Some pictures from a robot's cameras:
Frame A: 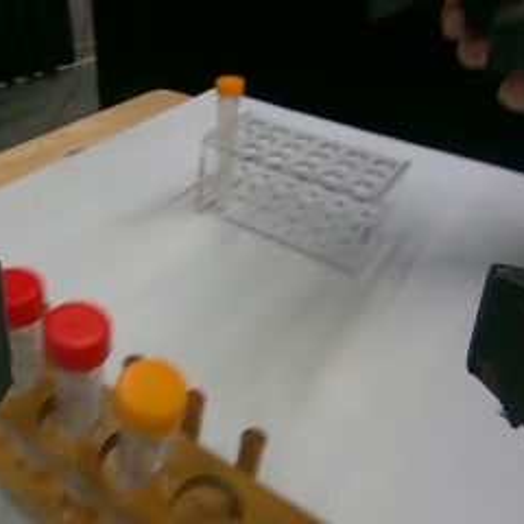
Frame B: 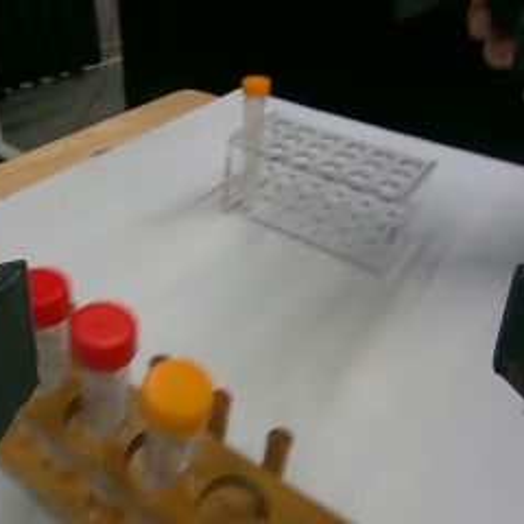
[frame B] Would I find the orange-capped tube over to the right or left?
Left
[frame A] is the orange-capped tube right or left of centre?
Left
